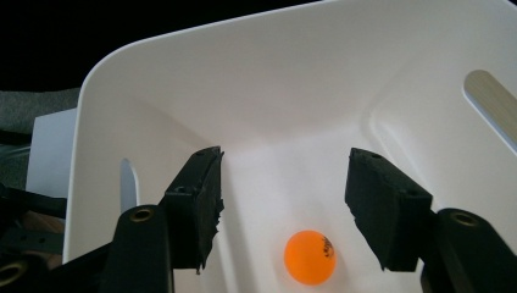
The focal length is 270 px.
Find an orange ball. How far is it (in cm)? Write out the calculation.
Location: (310, 256)
Edges: (284, 257), (334, 257)
Size in pixels = 334 - 284 = 50 px
Physical size ≈ 4.1 cm
Depth = focal length * physical size / size in pixels = 270 * 4.1 / 50 = 22.1 cm
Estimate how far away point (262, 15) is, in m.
0.164
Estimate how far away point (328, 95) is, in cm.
25.0
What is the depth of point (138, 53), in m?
0.156
